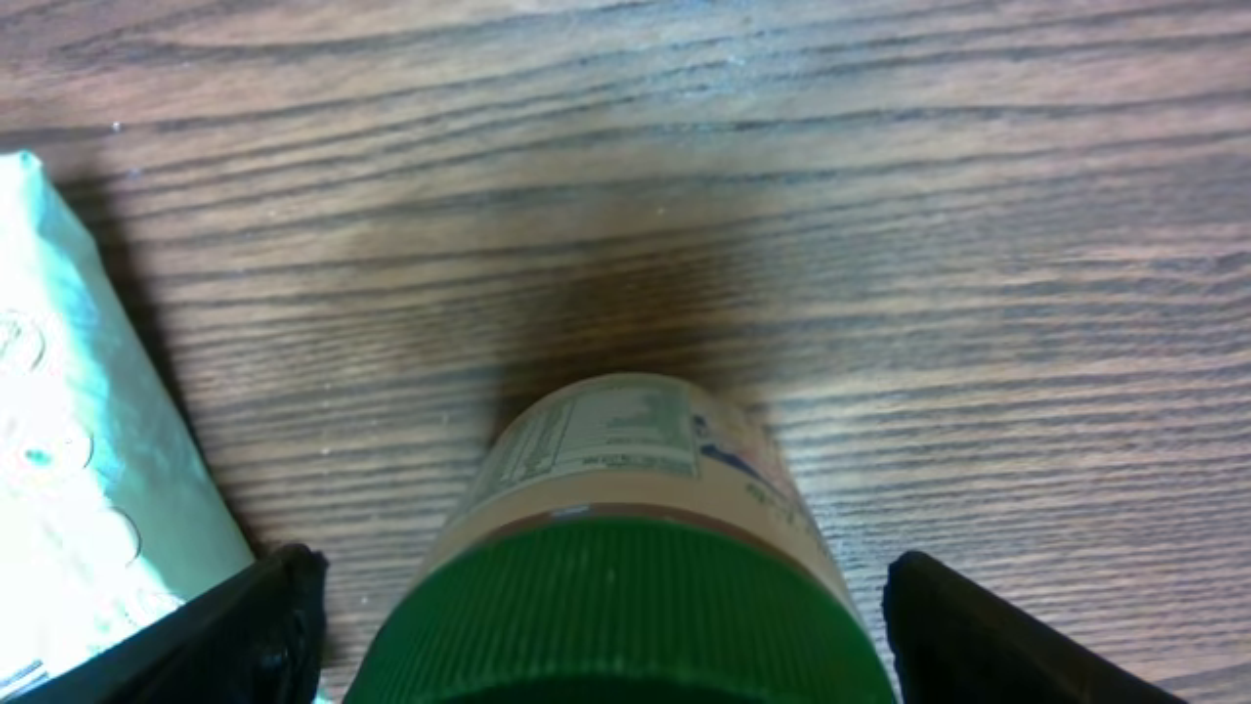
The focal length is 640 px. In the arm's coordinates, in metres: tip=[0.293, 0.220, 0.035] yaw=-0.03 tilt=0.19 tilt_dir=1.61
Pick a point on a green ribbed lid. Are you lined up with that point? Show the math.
Green ribbed lid: pixel (606, 609)
Spot straight below the gripper: (622, 465)
Error right in the image ≈ -0.001 m
Error up in the image ≈ 0.018 m (measured in the arm's xy plane; from this camera angle, the point appears below the landing spot)
Image right, in the arm's axes = (cos(yaw), sin(yaw)) = (cos(-0.03), sin(-0.03)) = (1.000, -0.030)
Image up, in the arm's axes = (-sin(yaw), cos(yaw)) = (0.030, 1.000)
Move = error right · image right + error up · image up = -0.001 · (1.000, -0.030) + 0.018 · (0.030, 1.000) = (0.000, 0.018) m
Goal = tip + move = (0.293, 0.220) + (0.000, 0.018) = (0.293, 0.238) m
Distance to move = √(0.000² + 0.018²) = 0.018 m
Lined up (within 0.02 m)? 0.018 < 0.02, so yes
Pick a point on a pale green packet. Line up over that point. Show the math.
Pale green packet: pixel (120, 530)
Spot straight below the gripper: (622, 465)
Error right in the image ≈ -0.092 m
Error up in the image ≈ -0.004 m
Image right, in the arm's axes = (cos(yaw), sin(yaw)) = (cos(-0.03), sin(-0.03)) = (1.000, -0.030)
Image up, in the arm's axes = (-sin(yaw), cos(yaw)) = (0.030, 1.000)
Move = error right · image right + error up · image up = -0.092 · (1.000, -0.030) + (-0.004) · (0.030, 1.000) = (-0.092, -0.001) m
Goal = tip + move = (0.293, 0.220) + (-0.092, -0.001) = (0.201, 0.219) m
Distance to move = √((-0.092)² + (-0.001)²) = 0.092 m
Lined up already (within 0.02 m)? 0.092 ≥ 0.02, so no
